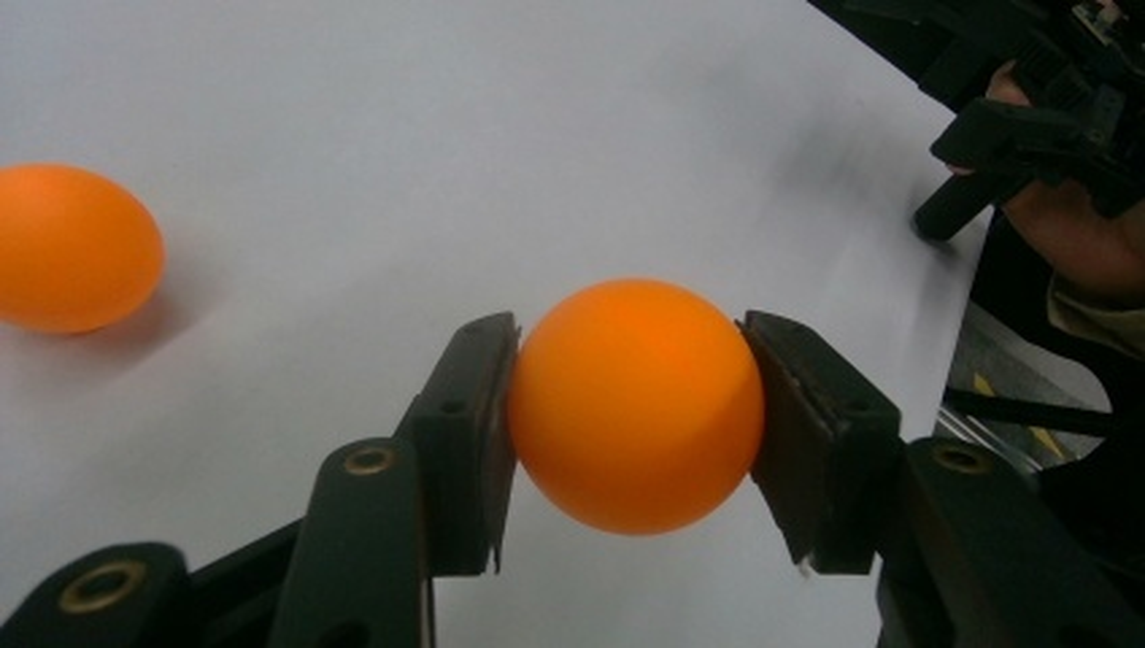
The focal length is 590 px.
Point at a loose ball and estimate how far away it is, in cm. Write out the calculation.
Location: (74, 247)
Edges: (83, 171), (83, 333)
Size in pixels = 333 - 171 = 162 px
Physical size ≈ 3.8 cm
Distance from the camera = focal length × physical size / size in pixels = 590 × 3.8 / 162 = 13.8 cm
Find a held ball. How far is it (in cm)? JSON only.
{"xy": [635, 406], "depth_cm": 7.0}
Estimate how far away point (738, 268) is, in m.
0.259
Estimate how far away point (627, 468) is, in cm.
7.1
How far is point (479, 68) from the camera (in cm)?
26.6
